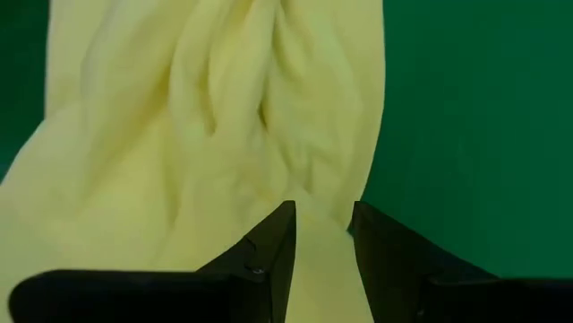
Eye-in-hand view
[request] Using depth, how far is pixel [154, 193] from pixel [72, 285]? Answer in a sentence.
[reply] It's about 15.2 centimetres.
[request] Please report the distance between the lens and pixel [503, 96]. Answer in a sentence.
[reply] I'd say 16.2 centimetres.
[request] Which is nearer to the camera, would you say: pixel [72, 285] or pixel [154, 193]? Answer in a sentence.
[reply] Pixel [72, 285] is closer to the camera.
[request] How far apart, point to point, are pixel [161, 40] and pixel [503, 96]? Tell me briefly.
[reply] Best guess: 19.7 centimetres.
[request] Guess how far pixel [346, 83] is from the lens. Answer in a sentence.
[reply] The depth is 17.3 centimetres.
